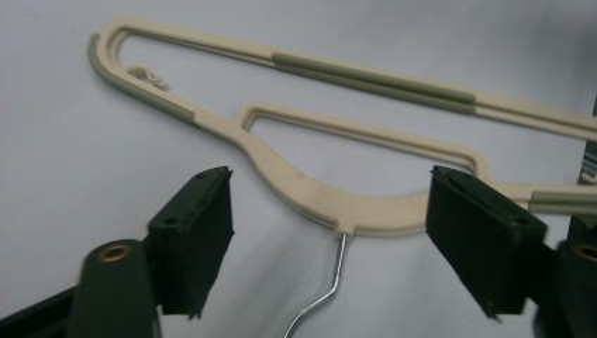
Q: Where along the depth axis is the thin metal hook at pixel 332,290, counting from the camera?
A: around 14.2 centimeters
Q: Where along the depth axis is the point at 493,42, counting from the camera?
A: around 27.4 centimeters
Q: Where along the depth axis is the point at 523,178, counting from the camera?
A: around 18.9 centimeters
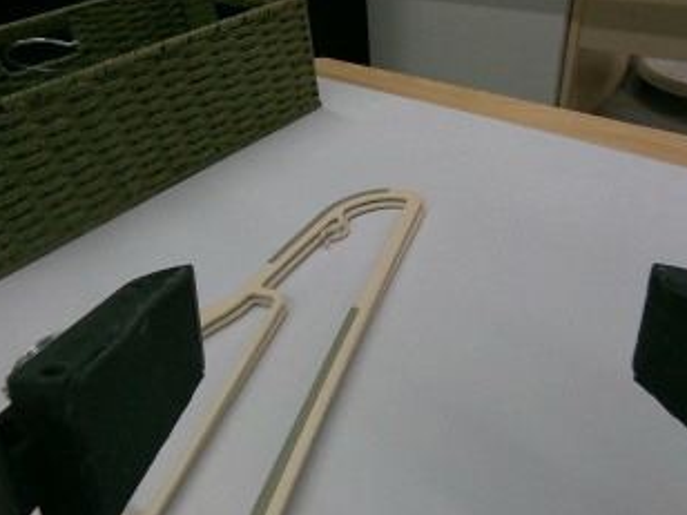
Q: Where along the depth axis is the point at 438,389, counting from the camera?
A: around 26.1 centimeters
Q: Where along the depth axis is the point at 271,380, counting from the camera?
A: around 28.2 centimeters
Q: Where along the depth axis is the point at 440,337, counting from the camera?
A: around 28.6 centimeters
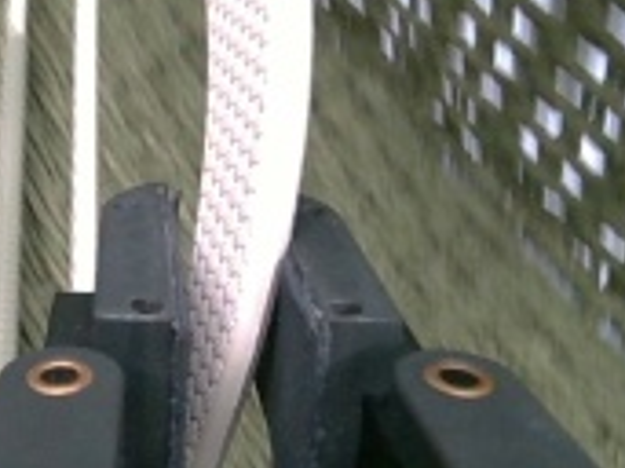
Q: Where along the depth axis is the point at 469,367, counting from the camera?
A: around 7.7 centimeters
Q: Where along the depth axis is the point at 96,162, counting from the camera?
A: around 21.2 centimeters
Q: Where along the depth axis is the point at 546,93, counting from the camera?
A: around 18.5 centimeters
